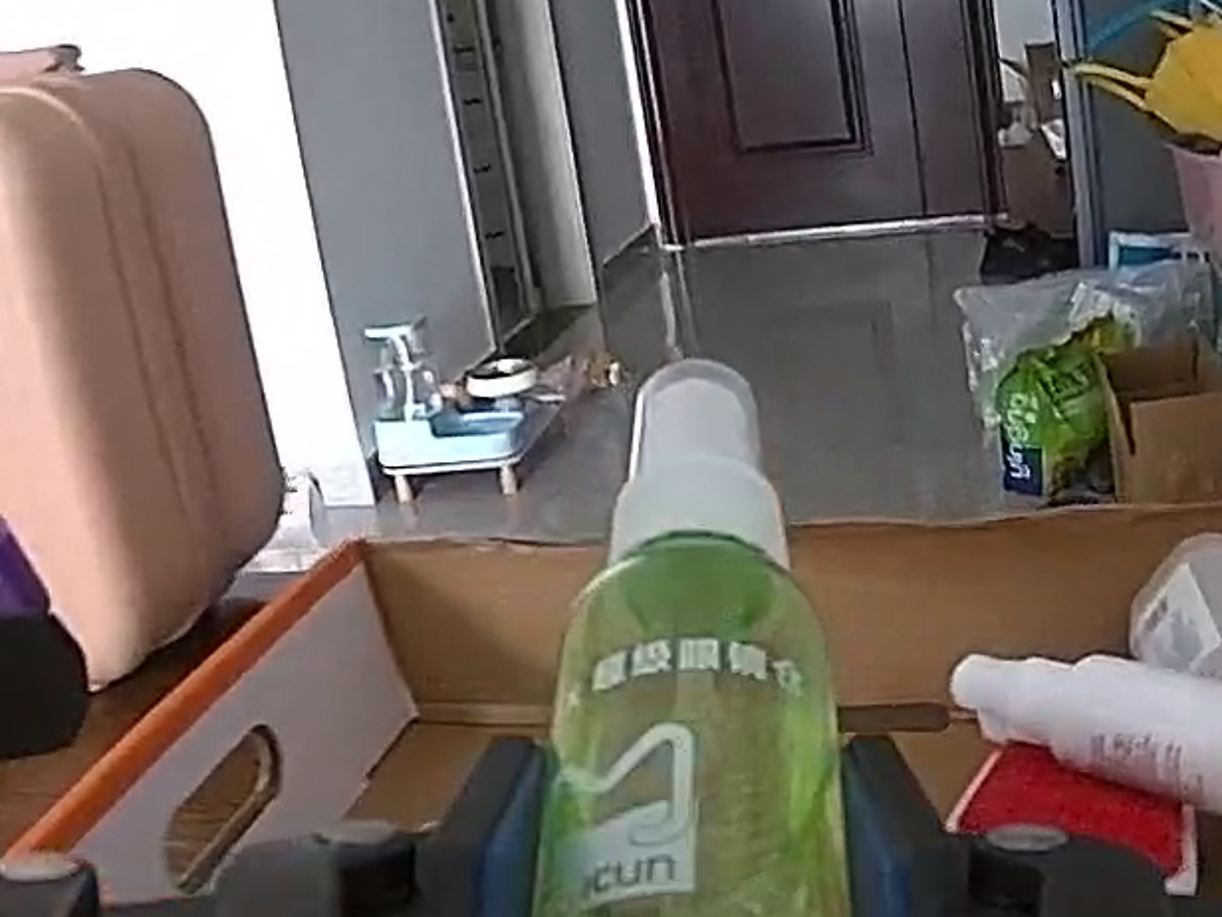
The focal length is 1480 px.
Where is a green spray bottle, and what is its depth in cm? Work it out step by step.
Pixel: (699, 779)
Edge pixels: (550, 769), (842, 769)
Apparent size = 842 - 550 = 292 px
Real size ≈ 2.6 cm
Distance = focal length · real size / apparent size = 1480 · 2.6 / 292 = 13.2 cm
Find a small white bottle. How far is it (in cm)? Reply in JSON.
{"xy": [1145, 729], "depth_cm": 31.3}
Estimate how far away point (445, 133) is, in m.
3.49
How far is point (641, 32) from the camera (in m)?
4.78
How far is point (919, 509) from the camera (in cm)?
262.3
